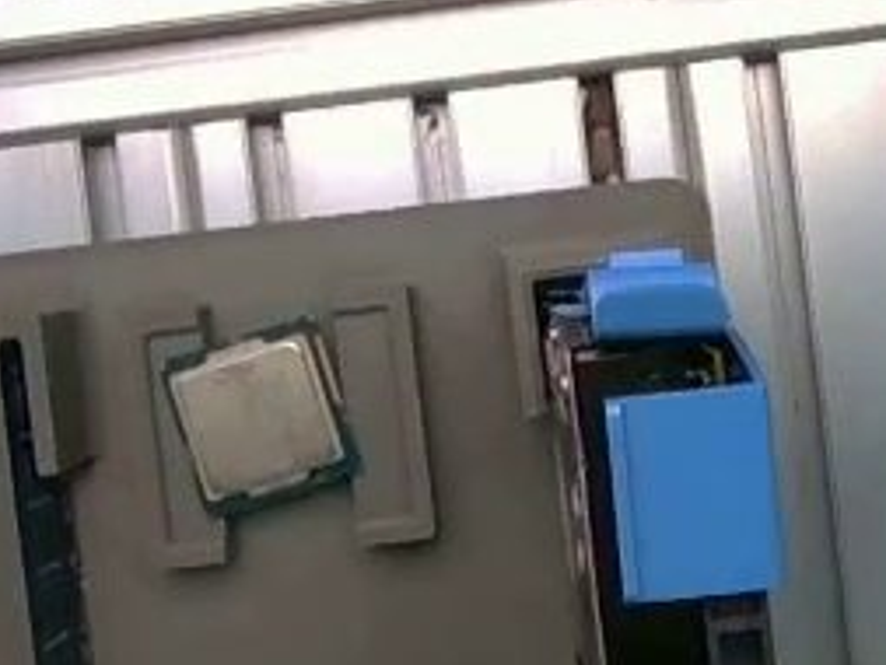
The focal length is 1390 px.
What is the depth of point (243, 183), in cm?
32.9
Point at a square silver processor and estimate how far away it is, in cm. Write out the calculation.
Position in the image: (260, 425)
Opposite edges: (188, 438), (335, 394)
Apparent size = √((335 − 188)² + (438 − 394)²) = 153 px
Actual size ≈ 3.5 cm
Distance = focal length × actual size / apparent size = 1390 × 3.5 / 153 = 31.8 cm
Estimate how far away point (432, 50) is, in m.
0.33
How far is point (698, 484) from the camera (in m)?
0.17
